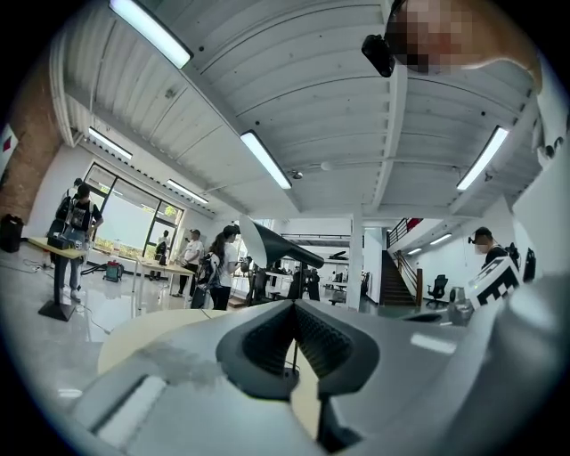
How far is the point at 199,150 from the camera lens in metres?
1.612

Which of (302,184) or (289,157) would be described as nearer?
(289,157)

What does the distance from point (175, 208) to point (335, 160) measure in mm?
4090

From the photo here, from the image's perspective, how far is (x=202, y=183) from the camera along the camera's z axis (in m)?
2.360

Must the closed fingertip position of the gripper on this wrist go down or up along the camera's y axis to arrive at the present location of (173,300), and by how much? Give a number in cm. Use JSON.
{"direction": "down", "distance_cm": 114.3}

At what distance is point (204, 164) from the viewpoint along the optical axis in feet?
6.232

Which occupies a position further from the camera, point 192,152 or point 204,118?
point 192,152

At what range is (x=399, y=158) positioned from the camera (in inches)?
43.13

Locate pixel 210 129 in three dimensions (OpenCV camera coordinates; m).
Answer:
(-0.935, -1.261, 1.274)

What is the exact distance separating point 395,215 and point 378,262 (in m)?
1.807

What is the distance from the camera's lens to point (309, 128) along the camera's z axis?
1204mm

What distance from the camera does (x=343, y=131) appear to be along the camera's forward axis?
45.41 inches

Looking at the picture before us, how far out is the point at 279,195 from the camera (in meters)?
2.678

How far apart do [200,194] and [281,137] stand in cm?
242.6

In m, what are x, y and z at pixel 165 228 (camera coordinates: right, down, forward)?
(-3.258, -0.100, 2.864)

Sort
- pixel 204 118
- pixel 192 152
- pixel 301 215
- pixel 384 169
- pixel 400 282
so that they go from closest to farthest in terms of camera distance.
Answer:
pixel 204 118
pixel 384 169
pixel 192 152
pixel 301 215
pixel 400 282

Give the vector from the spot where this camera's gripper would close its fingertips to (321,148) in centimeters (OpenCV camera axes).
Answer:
(41.0, -105.8, 131.2)

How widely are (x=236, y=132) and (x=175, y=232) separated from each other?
3.431 m

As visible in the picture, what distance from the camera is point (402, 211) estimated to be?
2.064 meters

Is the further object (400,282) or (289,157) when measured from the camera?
(400,282)

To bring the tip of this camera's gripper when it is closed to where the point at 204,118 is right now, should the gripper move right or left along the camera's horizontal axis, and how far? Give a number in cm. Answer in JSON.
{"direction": "left", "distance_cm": 95.8}

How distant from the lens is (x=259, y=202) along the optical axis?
3.066 metres

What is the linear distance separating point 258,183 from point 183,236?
249.4 centimetres

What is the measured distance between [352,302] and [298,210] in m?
2.033

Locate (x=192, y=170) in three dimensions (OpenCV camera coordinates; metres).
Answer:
(-1.749, -1.148, 2.064)

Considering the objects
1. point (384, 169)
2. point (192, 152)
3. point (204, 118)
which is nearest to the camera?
point (204, 118)

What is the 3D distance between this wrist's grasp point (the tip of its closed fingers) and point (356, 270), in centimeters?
242.7
